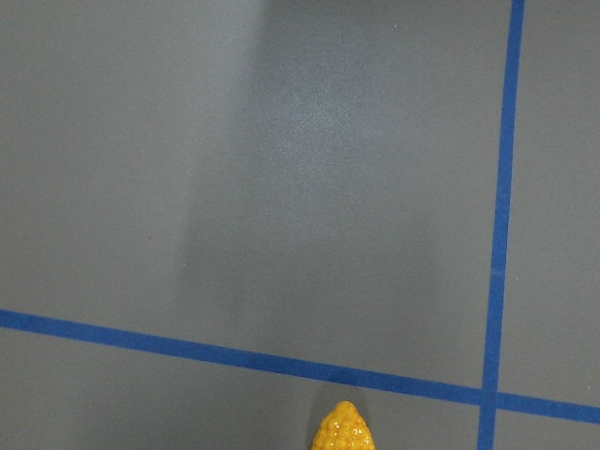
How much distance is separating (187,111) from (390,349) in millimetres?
200

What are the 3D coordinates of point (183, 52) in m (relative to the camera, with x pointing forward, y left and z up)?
(0.291, 0.079, 0.116)

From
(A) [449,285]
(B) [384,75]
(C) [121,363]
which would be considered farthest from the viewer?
(B) [384,75]

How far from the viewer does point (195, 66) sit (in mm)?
290

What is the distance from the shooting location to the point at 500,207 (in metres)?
0.286

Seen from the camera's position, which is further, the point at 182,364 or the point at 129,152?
the point at 129,152

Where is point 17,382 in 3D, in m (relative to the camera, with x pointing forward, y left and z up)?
(0.248, 0.163, -0.092)

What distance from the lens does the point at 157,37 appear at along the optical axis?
0.958 ft

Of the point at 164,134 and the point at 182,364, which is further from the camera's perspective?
the point at 164,134

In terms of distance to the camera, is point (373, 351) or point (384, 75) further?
point (384, 75)

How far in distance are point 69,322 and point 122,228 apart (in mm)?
63

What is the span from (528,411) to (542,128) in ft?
0.608

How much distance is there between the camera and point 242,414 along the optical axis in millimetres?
253

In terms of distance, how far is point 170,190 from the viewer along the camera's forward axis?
0.274 meters

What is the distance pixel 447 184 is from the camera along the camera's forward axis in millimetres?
286

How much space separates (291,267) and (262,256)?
2.0cm

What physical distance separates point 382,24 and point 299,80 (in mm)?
74

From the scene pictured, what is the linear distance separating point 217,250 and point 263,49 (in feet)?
0.463

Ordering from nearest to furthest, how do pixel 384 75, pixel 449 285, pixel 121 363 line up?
1. pixel 121 363
2. pixel 449 285
3. pixel 384 75

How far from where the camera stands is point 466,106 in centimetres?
29.7

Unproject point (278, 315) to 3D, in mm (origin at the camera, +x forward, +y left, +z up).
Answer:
(265, 13, -56)

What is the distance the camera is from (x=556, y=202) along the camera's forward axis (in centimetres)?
28.9

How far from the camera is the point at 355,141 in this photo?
0.288m
